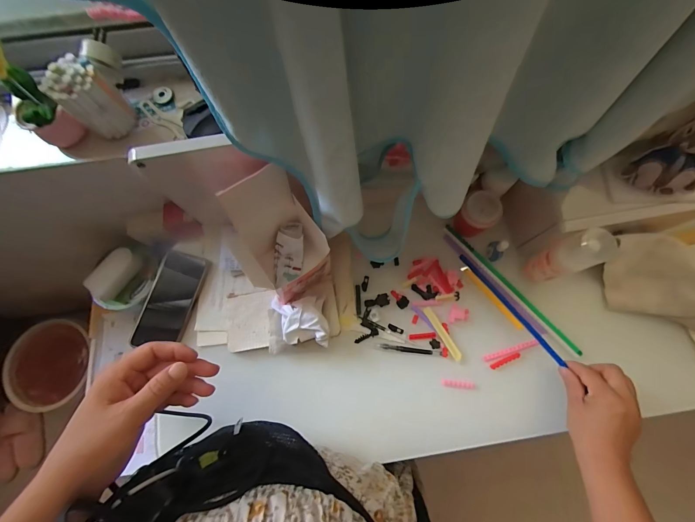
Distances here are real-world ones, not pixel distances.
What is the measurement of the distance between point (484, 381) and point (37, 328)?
4.502 ft

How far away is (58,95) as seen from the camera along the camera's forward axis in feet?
1.08

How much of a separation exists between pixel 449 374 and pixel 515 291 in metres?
0.17

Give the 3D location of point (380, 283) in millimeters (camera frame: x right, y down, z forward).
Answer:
(55, 37, 518)

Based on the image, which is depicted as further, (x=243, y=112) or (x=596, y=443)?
(x=596, y=443)

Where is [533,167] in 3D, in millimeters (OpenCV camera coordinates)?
(205, -103, 344)

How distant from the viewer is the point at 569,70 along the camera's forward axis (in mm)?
264

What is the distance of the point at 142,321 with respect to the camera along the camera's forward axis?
515 mm

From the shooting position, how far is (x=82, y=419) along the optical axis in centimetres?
24.6

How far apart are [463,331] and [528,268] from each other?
0.14 metres

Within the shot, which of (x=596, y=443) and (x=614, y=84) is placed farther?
(x=596, y=443)

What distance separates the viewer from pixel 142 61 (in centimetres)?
42.5

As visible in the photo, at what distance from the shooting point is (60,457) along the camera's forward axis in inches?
9.32

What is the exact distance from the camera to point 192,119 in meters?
0.35

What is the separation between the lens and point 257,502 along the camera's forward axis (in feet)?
0.90

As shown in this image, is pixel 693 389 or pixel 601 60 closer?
pixel 601 60

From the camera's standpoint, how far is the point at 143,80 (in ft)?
1.40

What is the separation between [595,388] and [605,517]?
0.434 ft

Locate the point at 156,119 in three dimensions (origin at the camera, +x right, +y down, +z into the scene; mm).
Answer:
(-252, -186, 411)

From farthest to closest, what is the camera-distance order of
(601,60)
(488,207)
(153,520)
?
1. (488,207)
2. (153,520)
3. (601,60)

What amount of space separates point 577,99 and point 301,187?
0.29 m

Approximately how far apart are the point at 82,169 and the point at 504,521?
85.8 centimetres

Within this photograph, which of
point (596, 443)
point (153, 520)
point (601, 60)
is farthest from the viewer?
point (596, 443)
